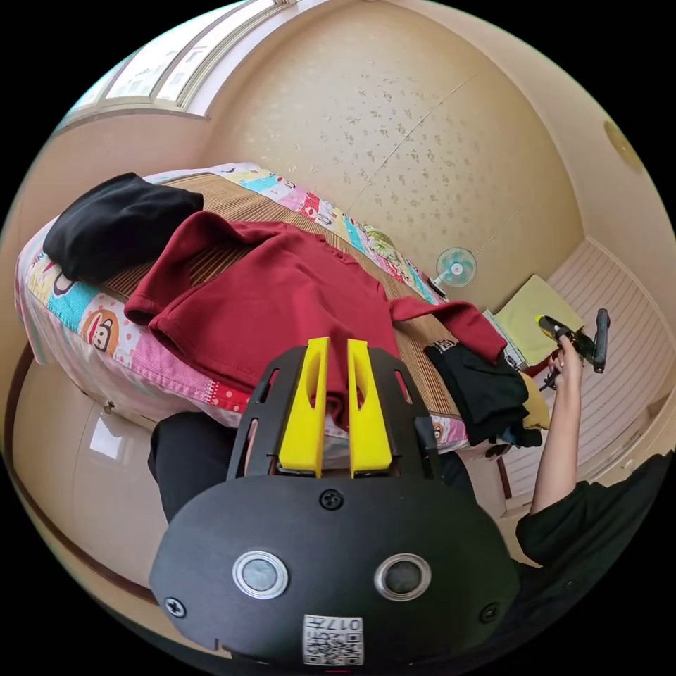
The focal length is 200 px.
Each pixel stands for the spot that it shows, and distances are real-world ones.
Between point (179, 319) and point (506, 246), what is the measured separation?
3.07 meters

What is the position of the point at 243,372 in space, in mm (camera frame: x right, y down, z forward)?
(-149, 42, 279)

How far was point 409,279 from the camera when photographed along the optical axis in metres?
1.47

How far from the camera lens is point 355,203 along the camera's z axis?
159.7cm

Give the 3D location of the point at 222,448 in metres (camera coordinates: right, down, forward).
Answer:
(-0.196, 0.171, 0.268)

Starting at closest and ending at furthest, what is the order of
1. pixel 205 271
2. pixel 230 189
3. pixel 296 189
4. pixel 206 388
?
pixel 206 388 < pixel 205 271 < pixel 230 189 < pixel 296 189

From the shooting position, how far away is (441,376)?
700mm

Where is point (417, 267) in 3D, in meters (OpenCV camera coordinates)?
(0.873, -0.895, 2.080)

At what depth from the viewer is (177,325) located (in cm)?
20.9

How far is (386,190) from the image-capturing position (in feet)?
4.92

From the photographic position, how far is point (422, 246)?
190.5 centimetres

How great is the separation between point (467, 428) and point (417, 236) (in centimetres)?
193.8

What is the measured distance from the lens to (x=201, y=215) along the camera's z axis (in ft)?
0.93

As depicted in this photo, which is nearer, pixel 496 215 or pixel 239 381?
pixel 239 381

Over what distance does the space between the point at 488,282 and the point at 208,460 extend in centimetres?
313.7

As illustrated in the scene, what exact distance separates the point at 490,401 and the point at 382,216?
6.108 feet

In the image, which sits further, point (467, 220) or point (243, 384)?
point (467, 220)

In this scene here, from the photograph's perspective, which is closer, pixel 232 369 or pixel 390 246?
pixel 232 369

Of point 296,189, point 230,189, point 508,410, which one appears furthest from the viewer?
point 296,189

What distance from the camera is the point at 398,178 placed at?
140.9 centimetres

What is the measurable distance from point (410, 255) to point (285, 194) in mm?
1455

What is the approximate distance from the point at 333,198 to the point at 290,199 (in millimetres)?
692

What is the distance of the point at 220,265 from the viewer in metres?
0.38
